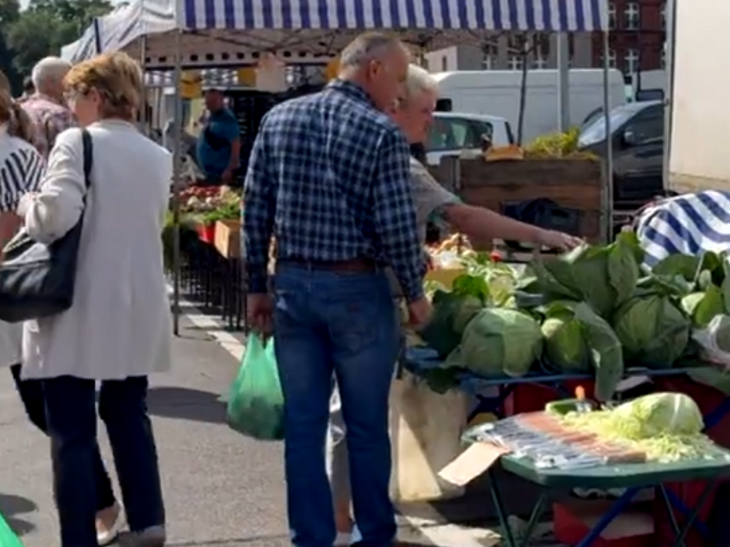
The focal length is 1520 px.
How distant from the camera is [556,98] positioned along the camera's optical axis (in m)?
25.0

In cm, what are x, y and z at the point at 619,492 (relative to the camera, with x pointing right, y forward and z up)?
(94, 560, -81)

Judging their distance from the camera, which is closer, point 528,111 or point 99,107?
point 99,107

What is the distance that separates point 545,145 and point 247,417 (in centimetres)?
653

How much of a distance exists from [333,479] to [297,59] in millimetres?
12581

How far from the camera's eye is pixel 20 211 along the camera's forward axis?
18.1ft

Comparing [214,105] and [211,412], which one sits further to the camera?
[214,105]

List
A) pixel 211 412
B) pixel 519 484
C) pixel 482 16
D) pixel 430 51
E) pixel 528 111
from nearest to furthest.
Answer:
pixel 519 484 → pixel 211 412 → pixel 482 16 → pixel 430 51 → pixel 528 111

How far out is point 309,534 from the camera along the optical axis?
5351 mm

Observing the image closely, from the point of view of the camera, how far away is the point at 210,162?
16961mm

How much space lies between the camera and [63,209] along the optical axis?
17.2 ft

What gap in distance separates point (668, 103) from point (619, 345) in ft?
23.1

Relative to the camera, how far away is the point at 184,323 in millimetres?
12427

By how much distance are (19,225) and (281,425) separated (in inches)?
50.4

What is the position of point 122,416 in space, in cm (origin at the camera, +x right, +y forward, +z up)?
(-86, 546, -51)

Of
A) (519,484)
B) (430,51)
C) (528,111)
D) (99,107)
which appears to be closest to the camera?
(99,107)

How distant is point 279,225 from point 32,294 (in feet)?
2.87

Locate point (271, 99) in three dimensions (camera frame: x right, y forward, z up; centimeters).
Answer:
(-122, 1988, 228)

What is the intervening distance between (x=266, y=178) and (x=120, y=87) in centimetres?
62

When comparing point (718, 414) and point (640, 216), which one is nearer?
point (718, 414)

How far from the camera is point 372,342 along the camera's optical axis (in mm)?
5271

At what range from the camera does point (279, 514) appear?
6552 millimetres

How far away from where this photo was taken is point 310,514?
534cm
